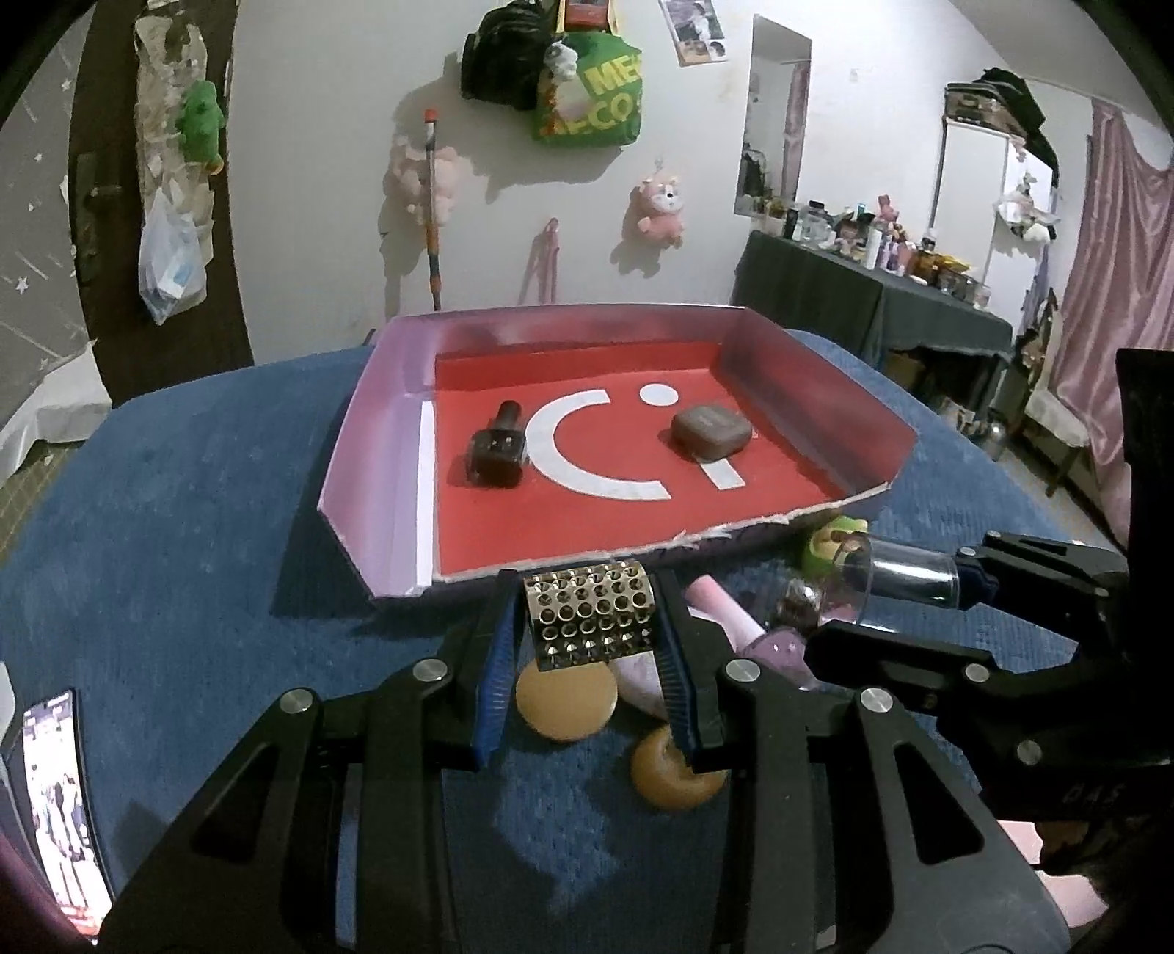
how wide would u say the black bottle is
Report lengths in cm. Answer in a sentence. In reality, the black bottle is 3.3 centimetres wide.
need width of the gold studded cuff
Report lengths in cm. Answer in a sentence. The gold studded cuff has a width of 3.0 centimetres.
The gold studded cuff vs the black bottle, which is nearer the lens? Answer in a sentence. Checking the gold studded cuff against the black bottle, the one with less depth is the gold studded cuff.
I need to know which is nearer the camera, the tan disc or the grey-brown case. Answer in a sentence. Between the grey-brown case and the tan disc, the nearer to the camera turns out to be the tan disc.
